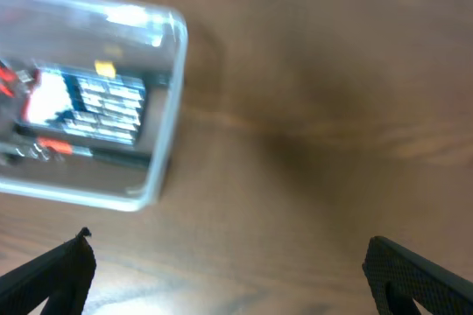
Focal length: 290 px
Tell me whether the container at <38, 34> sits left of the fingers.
yes
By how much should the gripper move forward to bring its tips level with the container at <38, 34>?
Estimated 262 millimeters.
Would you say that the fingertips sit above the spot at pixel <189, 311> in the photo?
Yes.
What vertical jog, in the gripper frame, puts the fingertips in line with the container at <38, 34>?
Move the gripper 65 millimeters up.
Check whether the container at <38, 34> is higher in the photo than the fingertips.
Yes.
